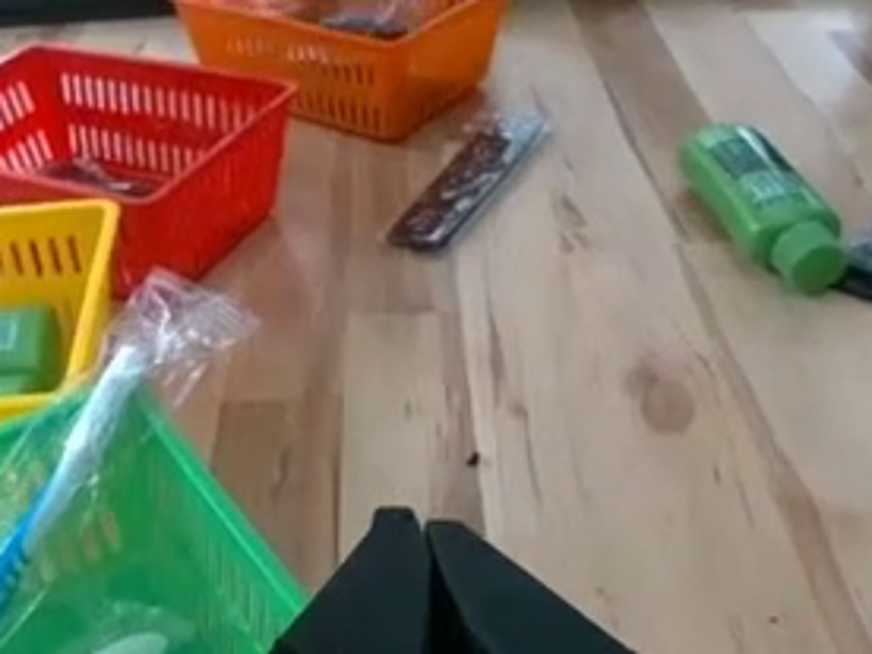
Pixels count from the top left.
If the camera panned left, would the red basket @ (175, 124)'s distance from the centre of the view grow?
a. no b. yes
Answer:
a
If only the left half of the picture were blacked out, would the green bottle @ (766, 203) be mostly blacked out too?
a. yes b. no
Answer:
b
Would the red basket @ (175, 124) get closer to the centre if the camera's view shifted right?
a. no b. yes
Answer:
a
